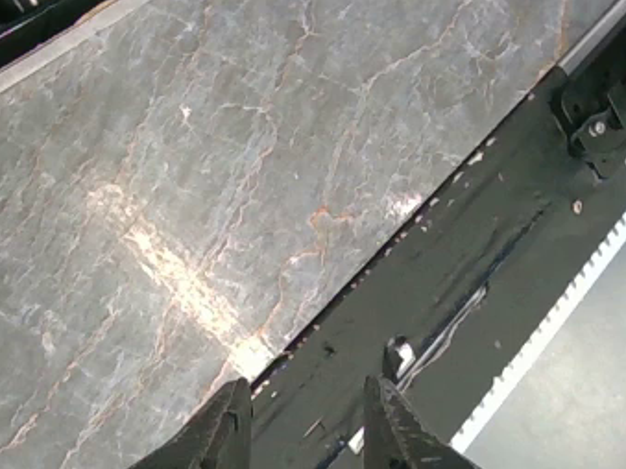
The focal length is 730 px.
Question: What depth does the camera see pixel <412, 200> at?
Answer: 42.3 centimetres

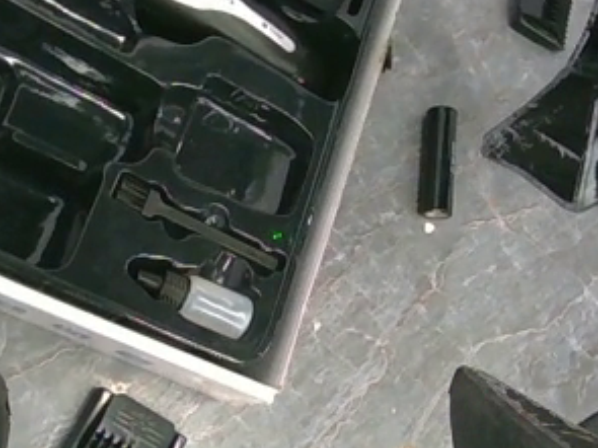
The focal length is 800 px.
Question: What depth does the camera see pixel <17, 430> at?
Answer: 34.1 centimetres

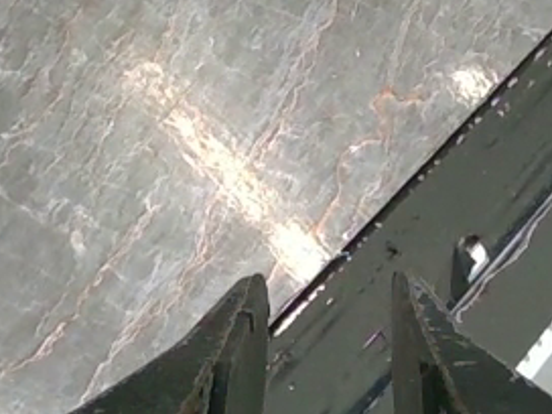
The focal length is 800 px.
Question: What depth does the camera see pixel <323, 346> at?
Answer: 36.7 centimetres

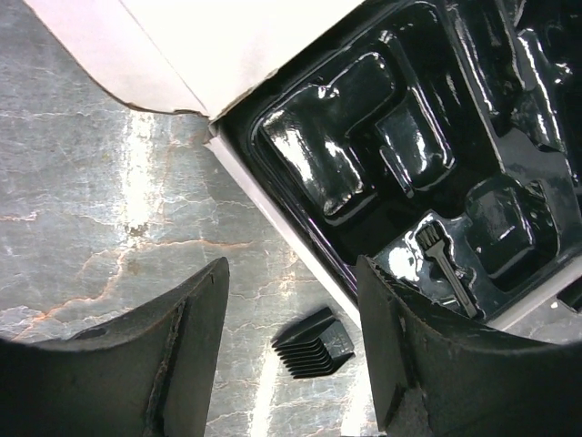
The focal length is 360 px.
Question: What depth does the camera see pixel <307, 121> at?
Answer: 20.0 centimetres

